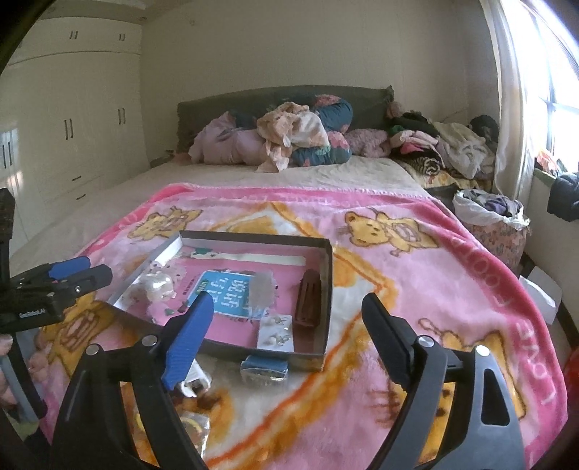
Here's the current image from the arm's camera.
1. checking depth order, pixel (347, 349) or pixel (290, 109) nearer the camera?
pixel (347, 349)
2. Camera-to-pixel (177, 145) range?
209.1 cm
3. what's the real distance the small blue-topped packet @ (264, 369) to pixel (136, 330)
19.4 cm
4. Figure out whether the long brown ribbed hair clip or pixel (409, 164) is nearer the camera.
the long brown ribbed hair clip
